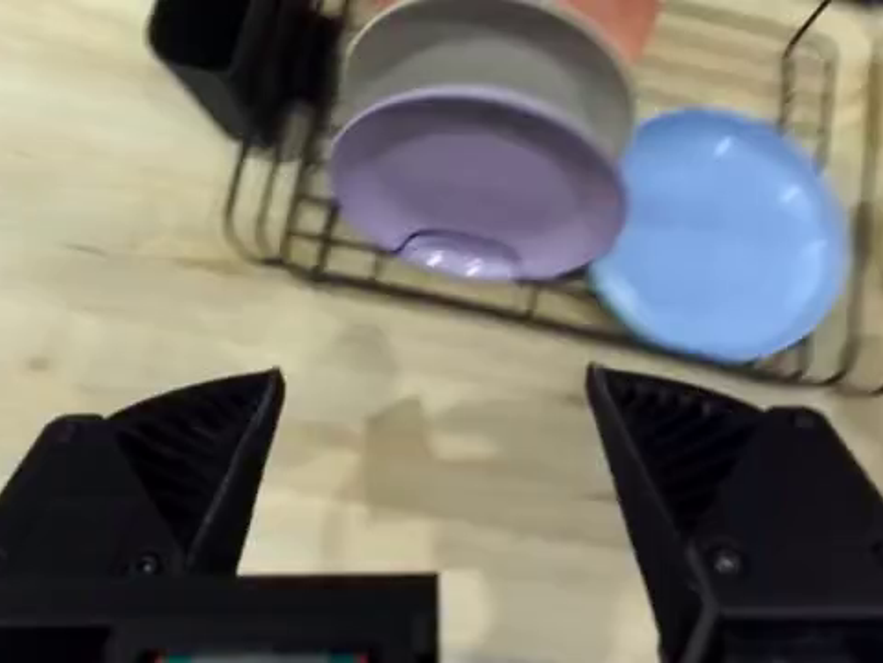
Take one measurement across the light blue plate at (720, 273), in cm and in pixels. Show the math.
Actual size ~ 16.5 cm
Edge pixels: (694, 353), (761, 125)
Size in the image = sqrt((761 - 694)**2 + (353 - 125)**2) = 238 px
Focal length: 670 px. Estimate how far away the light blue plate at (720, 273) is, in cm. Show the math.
Depth = focal length * actual size / size in the image = 670 * 16.5 / 238 = 46.4 cm
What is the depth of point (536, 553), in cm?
44.7
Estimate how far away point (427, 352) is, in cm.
46.7
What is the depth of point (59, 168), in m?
0.477
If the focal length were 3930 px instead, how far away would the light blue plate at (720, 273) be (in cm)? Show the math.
Depth = focal length * actual size / size in the image = 3930 * 16.5 / 238 = 272.5 cm
